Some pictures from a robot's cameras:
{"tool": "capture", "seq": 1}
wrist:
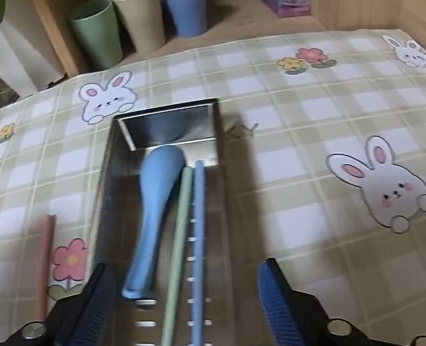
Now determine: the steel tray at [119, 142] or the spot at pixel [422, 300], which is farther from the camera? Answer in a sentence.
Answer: Measured from the camera, the farther of the steel tray at [119, 142] and the spot at pixel [422, 300] is the steel tray at [119, 142].
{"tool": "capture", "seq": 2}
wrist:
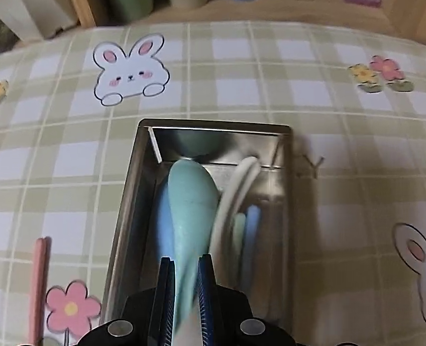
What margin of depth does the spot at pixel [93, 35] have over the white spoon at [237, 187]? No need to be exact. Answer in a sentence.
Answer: The front-to-back separation from the white spoon at [237, 187] back to the spot at pixel [93, 35] is 109 mm.
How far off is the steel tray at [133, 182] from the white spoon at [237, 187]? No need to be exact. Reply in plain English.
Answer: Straight-line distance, the white spoon at [237, 187] to the steel tray at [133, 182]: 66 mm.
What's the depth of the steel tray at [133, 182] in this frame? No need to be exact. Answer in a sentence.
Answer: Looking through the camera, the steel tray at [133, 182] is about 174 mm away.
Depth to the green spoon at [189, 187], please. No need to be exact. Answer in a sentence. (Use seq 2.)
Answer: Along the camera's viewing axis, the green spoon at [189, 187] is 189 mm out.
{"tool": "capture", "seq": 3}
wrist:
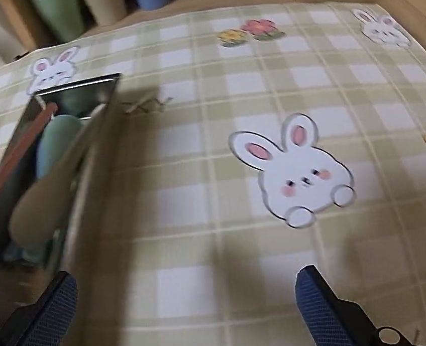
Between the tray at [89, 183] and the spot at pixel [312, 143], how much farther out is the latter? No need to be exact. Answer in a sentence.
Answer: In this image, the spot at pixel [312, 143] is behind the tray at [89, 183] by roughly 47 mm.
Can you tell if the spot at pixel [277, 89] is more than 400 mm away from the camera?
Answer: No.
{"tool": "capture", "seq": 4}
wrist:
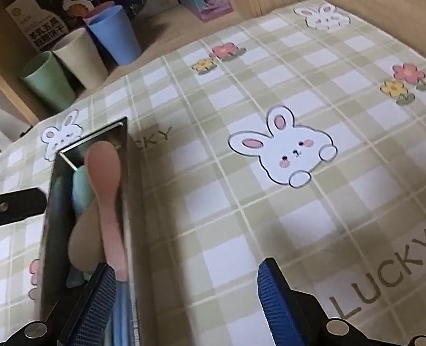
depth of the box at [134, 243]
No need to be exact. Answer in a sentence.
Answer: Measured from the camera, the box at [134, 243] is 226 mm away.
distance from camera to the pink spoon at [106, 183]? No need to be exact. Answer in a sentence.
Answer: As far as I can tell, the pink spoon at [106, 183] is 278 mm from the camera.
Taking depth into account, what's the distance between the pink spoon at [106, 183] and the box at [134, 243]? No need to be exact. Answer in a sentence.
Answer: The pink spoon at [106, 183] and the box at [134, 243] sit about 79 mm from each other.
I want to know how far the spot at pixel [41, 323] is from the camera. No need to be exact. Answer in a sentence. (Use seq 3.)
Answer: The spot at pixel [41, 323] lies at roughly 75 mm from the camera.
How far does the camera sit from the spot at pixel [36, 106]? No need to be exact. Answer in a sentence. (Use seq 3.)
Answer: The distance between the lens and the spot at pixel [36, 106] is 257 mm.
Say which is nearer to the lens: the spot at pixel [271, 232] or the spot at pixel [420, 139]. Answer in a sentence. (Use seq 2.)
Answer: For the spot at pixel [271, 232] versus the spot at pixel [420, 139], closer to the camera is the spot at pixel [271, 232].
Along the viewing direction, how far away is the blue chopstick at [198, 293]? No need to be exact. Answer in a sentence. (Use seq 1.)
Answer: The camera is separated from the blue chopstick at [198, 293] by 197 mm.
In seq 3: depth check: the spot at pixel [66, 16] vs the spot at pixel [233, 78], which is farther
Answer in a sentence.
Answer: Of the spot at pixel [66, 16] and the spot at pixel [233, 78], the camera is farther from the spot at pixel [66, 16].
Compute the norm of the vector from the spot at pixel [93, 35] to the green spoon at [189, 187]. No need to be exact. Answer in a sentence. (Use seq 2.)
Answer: The real-world distance between the spot at pixel [93, 35] and the green spoon at [189, 187] is approximately 235 mm.
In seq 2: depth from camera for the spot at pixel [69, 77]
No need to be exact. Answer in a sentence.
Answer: The camera sees the spot at pixel [69, 77] at a depth of 278 mm.
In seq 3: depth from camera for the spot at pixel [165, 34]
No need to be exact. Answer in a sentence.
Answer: In camera coordinates, the spot at pixel [165, 34] has a depth of 362 mm.
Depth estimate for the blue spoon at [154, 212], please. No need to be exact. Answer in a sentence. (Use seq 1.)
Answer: The camera's distance to the blue spoon at [154, 212] comes out to 234 mm.
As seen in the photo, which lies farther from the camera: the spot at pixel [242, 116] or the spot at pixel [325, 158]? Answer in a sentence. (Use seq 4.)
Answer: Comparing how far the spot at pixel [242, 116] and the spot at pixel [325, 158] are from the camera, the farther is the spot at pixel [242, 116].
